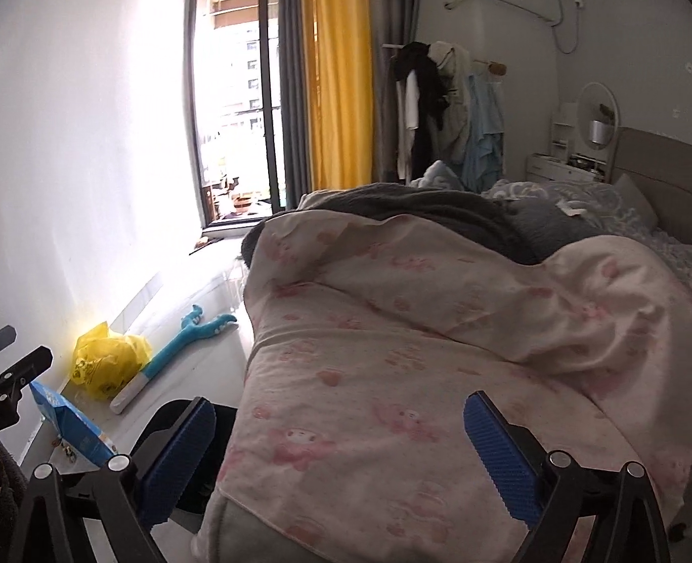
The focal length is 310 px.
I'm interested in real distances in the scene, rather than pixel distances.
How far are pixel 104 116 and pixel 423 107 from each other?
67.96 inches

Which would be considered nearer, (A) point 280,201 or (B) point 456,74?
(B) point 456,74

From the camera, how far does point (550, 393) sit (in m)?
0.298

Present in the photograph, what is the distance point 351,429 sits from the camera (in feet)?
0.889

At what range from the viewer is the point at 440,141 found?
189.8 centimetres

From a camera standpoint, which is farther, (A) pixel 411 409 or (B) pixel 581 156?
(B) pixel 581 156

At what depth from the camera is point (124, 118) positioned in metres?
1.131

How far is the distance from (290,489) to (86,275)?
4.109 ft

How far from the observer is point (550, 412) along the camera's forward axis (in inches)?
10.64

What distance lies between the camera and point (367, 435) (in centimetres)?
26.4

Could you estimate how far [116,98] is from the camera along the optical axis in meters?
1.016

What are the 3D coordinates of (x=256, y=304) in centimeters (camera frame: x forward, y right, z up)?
(57.6, -17.0, -4.3)

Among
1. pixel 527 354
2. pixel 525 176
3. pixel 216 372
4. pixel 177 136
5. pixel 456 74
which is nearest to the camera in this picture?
pixel 527 354

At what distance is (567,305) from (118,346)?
4.017ft

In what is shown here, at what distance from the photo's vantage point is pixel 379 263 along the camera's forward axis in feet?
1.615

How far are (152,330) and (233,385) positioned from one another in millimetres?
601

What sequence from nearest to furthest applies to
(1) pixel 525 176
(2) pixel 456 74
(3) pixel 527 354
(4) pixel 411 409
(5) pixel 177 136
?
(4) pixel 411 409
(3) pixel 527 354
(2) pixel 456 74
(5) pixel 177 136
(1) pixel 525 176

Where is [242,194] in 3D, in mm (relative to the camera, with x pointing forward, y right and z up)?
(3039, -1069, 925)

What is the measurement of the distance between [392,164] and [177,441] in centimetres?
204.7

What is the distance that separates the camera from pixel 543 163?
6.404ft

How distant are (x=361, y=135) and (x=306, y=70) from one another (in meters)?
0.587

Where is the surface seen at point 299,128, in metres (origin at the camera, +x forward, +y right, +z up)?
(1.835, -0.292, 0.996)

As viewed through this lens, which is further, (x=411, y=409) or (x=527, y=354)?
(x=527, y=354)
